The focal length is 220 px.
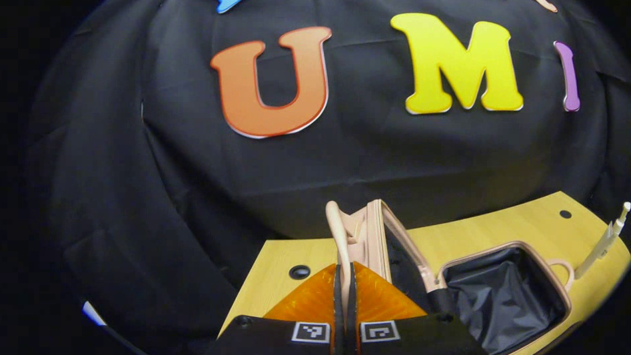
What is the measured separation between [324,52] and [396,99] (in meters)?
0.20

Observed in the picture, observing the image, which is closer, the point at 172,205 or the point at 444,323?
the point at 444,323

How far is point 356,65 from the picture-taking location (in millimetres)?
392

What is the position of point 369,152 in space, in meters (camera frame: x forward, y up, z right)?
(0.459, 0.064, 0.119)

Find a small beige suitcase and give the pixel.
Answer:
[382, 241]

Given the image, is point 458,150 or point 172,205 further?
point 172,205

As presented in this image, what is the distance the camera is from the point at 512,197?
0.44 metres

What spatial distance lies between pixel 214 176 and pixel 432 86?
1.956 feet

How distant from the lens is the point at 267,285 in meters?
0.42

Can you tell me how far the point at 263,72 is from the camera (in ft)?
1.42

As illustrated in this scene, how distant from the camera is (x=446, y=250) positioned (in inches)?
16.28

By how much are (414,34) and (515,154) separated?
44.0cm

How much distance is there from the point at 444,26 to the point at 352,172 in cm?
47.2

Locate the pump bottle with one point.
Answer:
(605, 241)

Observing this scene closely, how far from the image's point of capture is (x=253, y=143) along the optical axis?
19.56 inches

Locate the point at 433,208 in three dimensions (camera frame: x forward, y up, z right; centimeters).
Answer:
(48.9, -9.3, 30.4)

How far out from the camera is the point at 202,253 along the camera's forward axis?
0.63m

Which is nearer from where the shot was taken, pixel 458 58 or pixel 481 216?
pixel 458 58

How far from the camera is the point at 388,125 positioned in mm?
427
